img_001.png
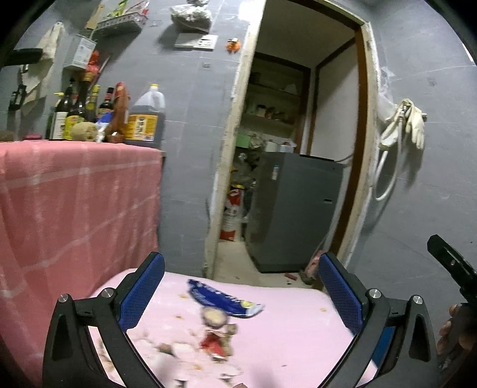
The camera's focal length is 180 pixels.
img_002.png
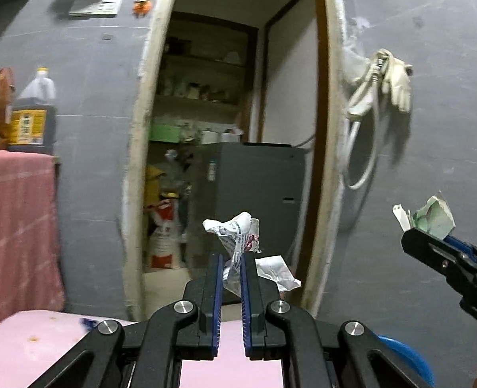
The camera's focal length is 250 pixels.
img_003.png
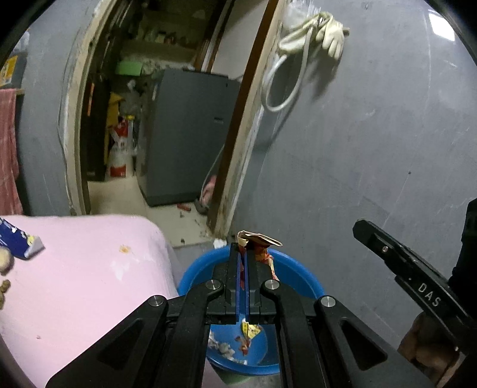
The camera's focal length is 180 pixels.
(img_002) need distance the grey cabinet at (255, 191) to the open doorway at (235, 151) Around 218 millimeters, point to point.
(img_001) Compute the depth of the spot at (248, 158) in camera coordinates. I'd estimate 1670 millimeters.
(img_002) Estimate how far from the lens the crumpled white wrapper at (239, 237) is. Roughly 140 millimeters.
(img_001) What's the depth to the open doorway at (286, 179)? Its depth is about 1094 millimeters.
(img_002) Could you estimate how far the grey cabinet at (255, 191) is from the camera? I'd estimate 1190 millimeters.
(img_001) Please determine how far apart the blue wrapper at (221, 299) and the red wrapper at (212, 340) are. Looks like 104 millimeters.
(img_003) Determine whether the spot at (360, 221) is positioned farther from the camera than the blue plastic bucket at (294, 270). no
